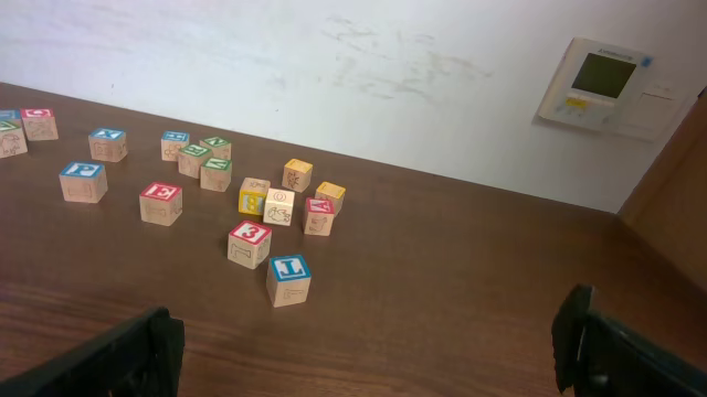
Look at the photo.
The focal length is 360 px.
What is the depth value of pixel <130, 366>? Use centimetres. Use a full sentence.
Pixel <130, 366> has a depth from the camera of 7.4 centimetres.
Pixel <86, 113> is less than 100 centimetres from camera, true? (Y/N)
Y.
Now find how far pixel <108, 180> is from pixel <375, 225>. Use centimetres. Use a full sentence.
The distance from pixel <375, 225> to pixel <108, 180> is 31.8 centimetres.
